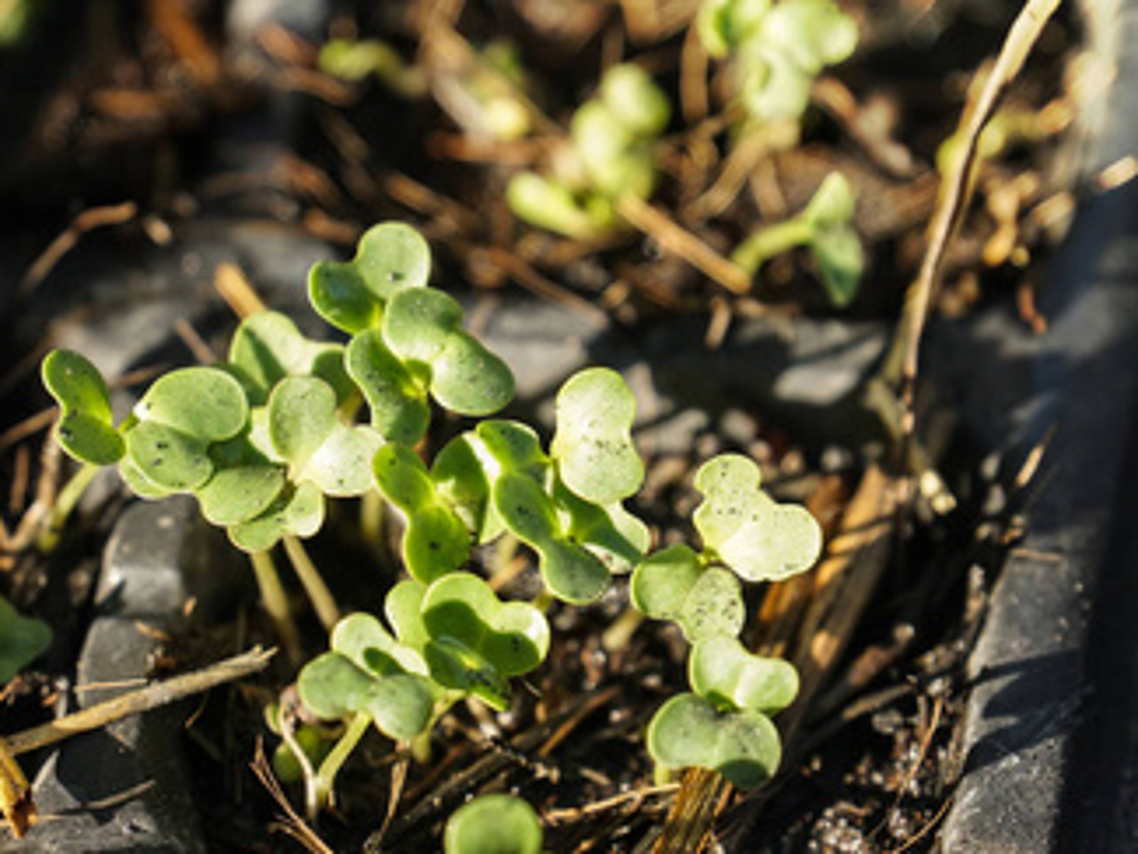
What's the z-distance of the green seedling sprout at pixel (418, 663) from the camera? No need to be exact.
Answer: 18 cm
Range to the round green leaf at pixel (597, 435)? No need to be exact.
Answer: 18 cm
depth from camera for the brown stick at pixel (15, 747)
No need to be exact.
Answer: 18 cm
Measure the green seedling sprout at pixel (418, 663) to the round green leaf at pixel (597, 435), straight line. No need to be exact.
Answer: 2 cm
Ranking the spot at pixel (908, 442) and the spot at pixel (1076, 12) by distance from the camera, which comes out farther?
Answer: The spot at pixel (1076, 12)
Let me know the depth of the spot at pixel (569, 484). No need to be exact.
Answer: 18 cm
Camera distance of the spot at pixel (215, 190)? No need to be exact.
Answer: 23 cm
